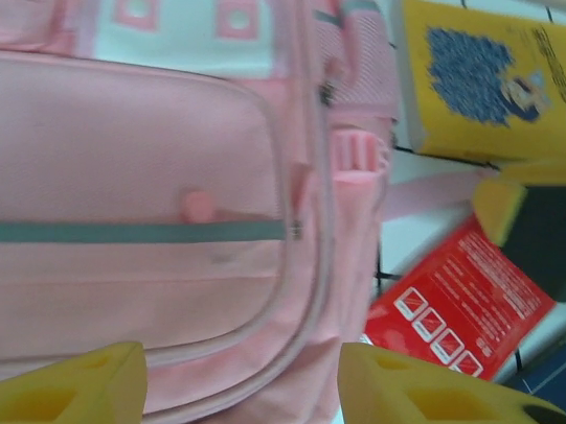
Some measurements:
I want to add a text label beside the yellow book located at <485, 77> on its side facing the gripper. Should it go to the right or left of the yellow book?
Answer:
left
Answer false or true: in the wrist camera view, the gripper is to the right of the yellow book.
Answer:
false
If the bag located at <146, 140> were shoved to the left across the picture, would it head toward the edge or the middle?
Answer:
the edge
